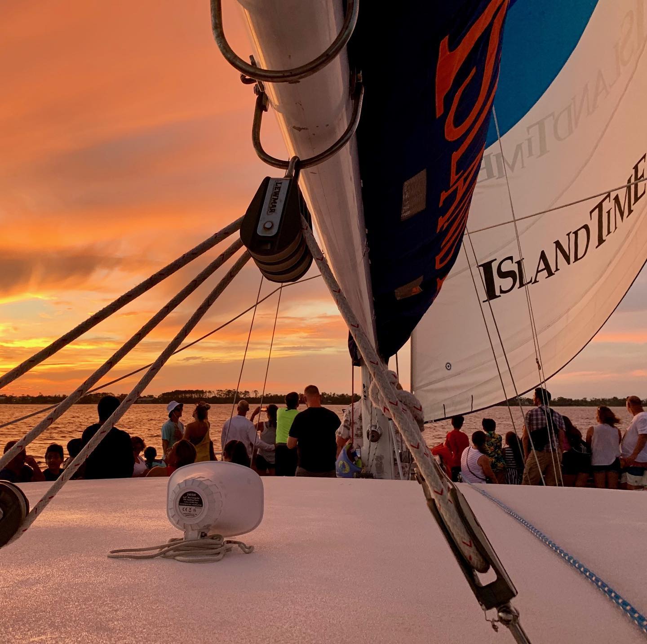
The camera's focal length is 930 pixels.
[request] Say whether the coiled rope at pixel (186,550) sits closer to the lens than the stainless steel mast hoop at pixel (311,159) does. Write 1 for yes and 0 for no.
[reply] 0
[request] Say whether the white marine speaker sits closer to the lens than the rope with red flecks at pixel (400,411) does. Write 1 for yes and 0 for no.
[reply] 0
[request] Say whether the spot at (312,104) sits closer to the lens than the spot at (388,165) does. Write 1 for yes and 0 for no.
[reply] 1
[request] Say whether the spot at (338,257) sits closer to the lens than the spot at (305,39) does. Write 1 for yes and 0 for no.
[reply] 0
